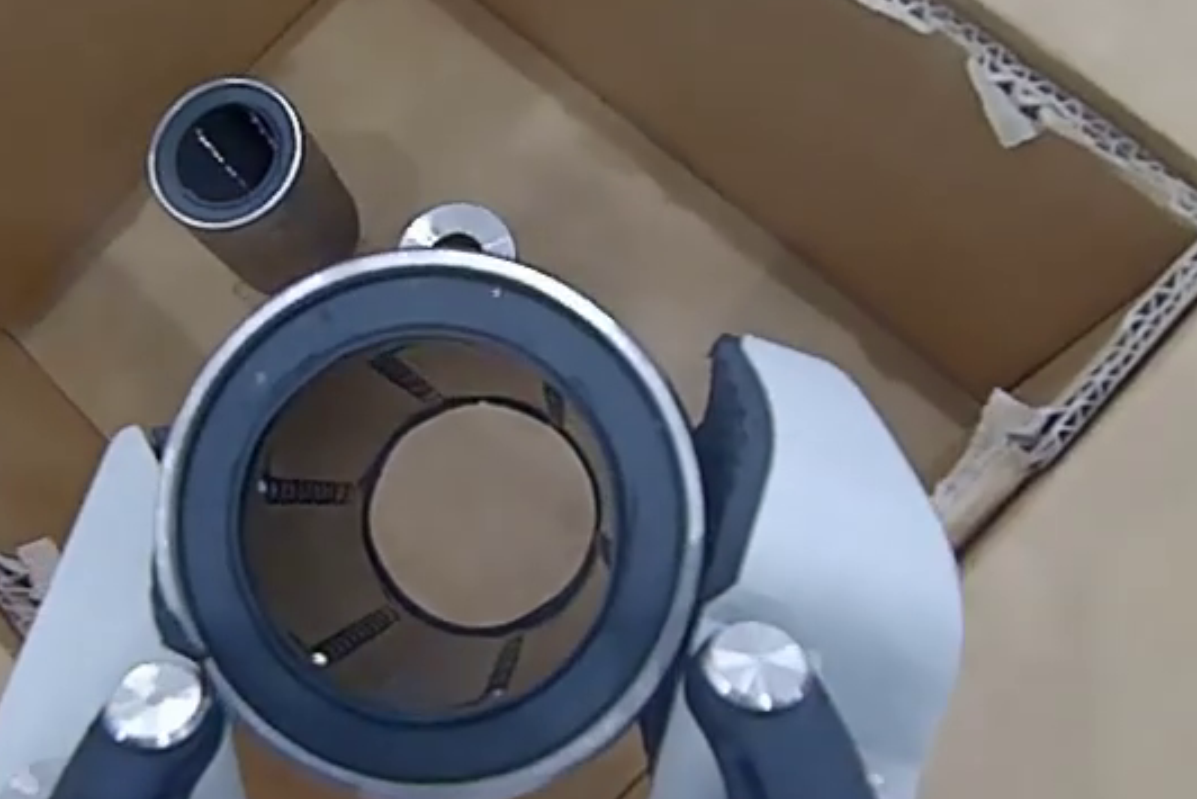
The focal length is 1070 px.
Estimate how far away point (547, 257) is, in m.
0.38
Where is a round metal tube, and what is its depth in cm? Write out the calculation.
Pixel: (230, 158)
Edge pixels: (187, 227), (314, 145)
Size in pixels = √((314 − 187)² + (227 − 145)²) = 151 px
Real size ≈ 4.6 cm
Distance = focal length × real size ÷ size in pixels = 1070 × 4.6 ÷ 151 = 32.6 cm
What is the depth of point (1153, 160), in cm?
20.5
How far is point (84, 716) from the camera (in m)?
0.09
